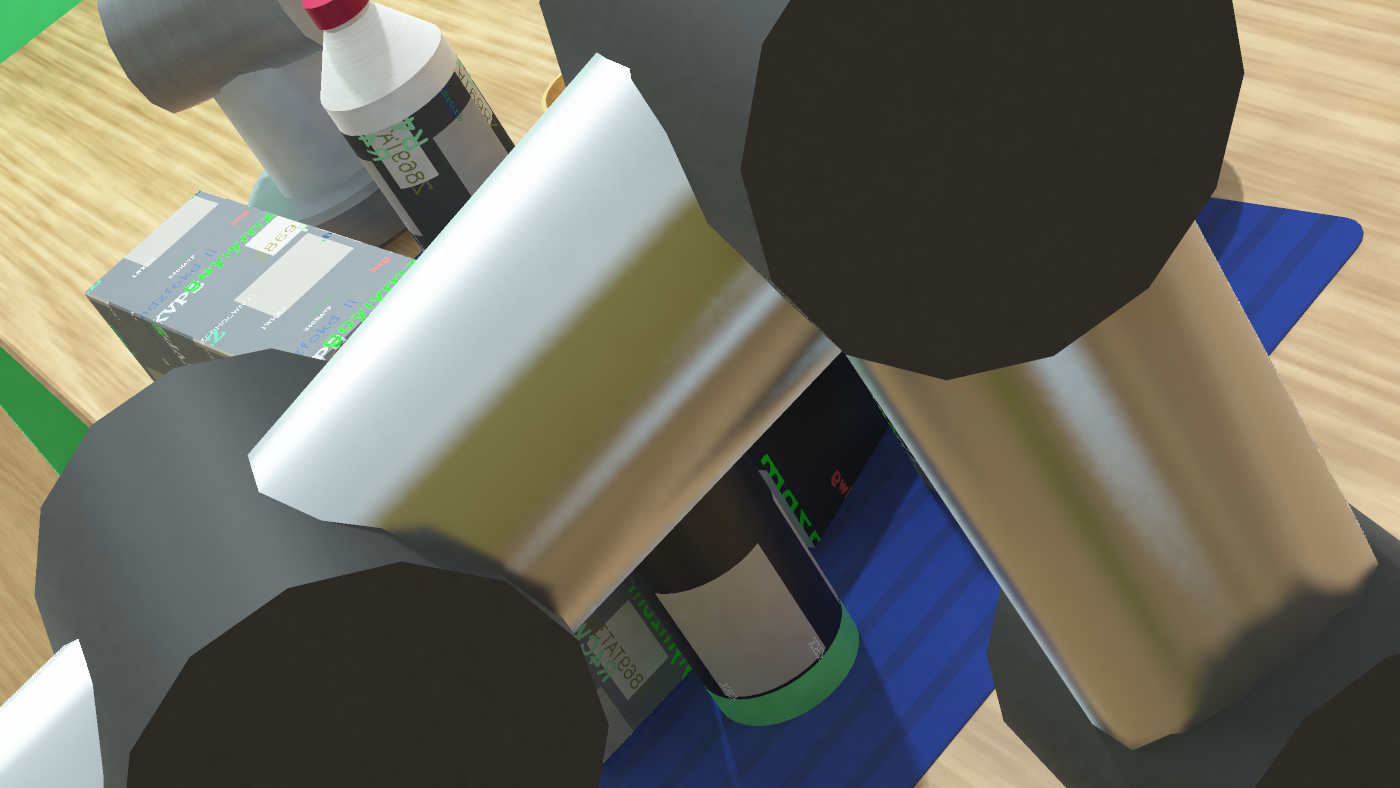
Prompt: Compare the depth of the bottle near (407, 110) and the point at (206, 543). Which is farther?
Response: the bottle near (407, 110)

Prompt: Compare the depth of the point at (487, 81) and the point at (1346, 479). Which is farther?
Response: the point at (487, 81)

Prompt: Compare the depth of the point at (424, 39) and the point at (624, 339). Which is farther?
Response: the point at (424, 39)

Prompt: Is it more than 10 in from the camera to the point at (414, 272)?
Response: yes

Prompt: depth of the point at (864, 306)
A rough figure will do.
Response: 19 in

